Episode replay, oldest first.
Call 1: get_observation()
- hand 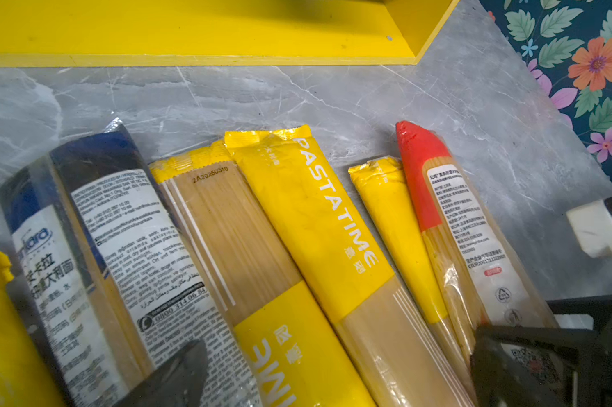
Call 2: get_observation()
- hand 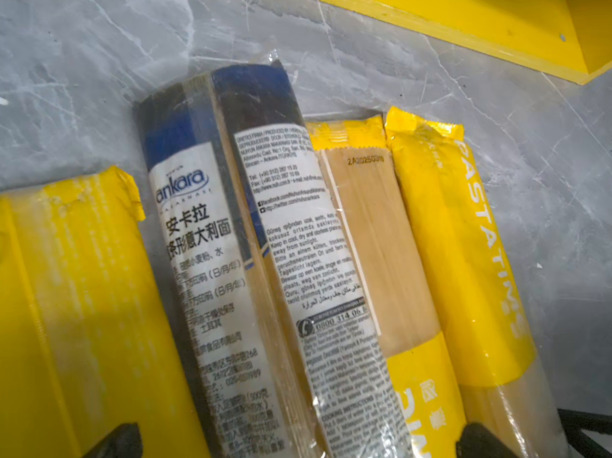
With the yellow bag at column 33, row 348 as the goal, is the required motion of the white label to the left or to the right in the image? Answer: Left.
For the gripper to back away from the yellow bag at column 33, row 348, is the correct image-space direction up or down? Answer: Down.
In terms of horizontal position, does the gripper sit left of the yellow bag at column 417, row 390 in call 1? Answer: Yes.
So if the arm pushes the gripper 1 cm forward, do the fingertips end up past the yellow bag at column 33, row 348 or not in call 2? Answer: No.
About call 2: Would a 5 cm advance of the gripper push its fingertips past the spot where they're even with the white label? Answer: Yes.
